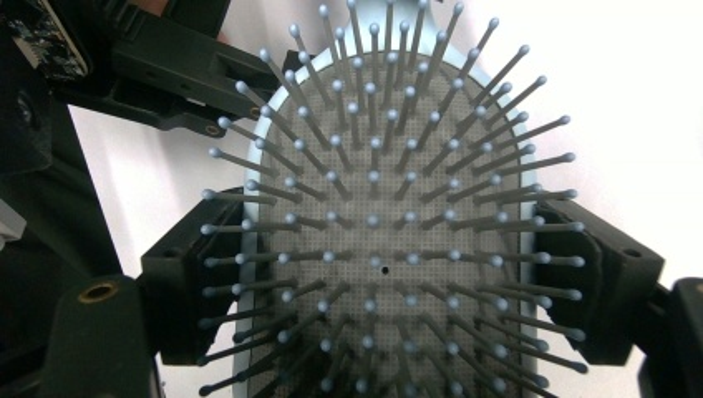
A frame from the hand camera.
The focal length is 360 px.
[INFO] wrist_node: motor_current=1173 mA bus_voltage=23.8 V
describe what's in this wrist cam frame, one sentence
A light blue paddle hairbrush with a grey pad and ball-tipped bristles fills the middle of the view, with black gripper parts on both sides and a white surface behind it.
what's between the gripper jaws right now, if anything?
A hairbrush.
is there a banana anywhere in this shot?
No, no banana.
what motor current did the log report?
1173 mA
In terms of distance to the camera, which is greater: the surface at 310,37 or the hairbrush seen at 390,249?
surface at 310,37
